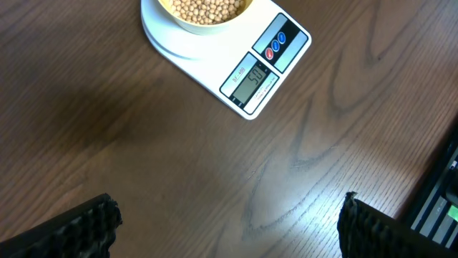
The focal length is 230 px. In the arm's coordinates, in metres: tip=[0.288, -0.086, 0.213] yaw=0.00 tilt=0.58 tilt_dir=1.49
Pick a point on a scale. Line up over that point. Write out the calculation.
Scale: at (240, 60)
Spot straight below the gripper: (221, 174)
Offset right in the image ≈ 0.023 m
Offset up in the image ≈ 0.150 m
Image right, in the arm's axes = (cos(yaw), sin(yaw)) = (cos(0.00), sin(0.00)) = (1.000, 0.000)
Image up, in the arm's axes = (-sin(yaw), cos(yaw)) = (0.000, 1.000)
Move = offset right · image right + offset up · image up = 0.023 · (1.000, 0.000) + 0.150 · (0.000, 1.000) = (0.023, 0.150) m
Target = tip + move = (0.288, -0.086) + (0.023, 0.150) = (0.311, 0.064) m
Length of the move = √(0.023² + 0.150²) = 0.152 m
Lined up already (within 0.02 m)? 0.152 ≥ 0.02, so no
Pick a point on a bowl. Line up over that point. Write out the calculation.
Bowl: at (197, 29)
Spot straight below the gripper: (221, 174)
Offset right in the image ≈ -0.030 m
Offset up in the image ≈ 0.166 m
Image right, in the arm's axes = (cos(yaw), sin(yaw)) = (cos(0.00), sin(0.00)) = (1.000, 0.000)
Image up, in the arm's axes = (-sin(yaw), cos(yaw)) = (0.000, 1.000)
Move = offset right · image right + offset up · image up = -0.030 · (1.000, 0.000) + 0.166 · (0.000, 1.000) = (-0.030, 0.166) m
Target = tip + move = (0.288, -0.086) + (-0.030, 0.166) = (0.258, 0.080) m
Length of the move = √((-0.030)² + 0.166²) = 0.169 m
Lined up already (within 0.02 m)? 0.169 ≥ 0.02, so no
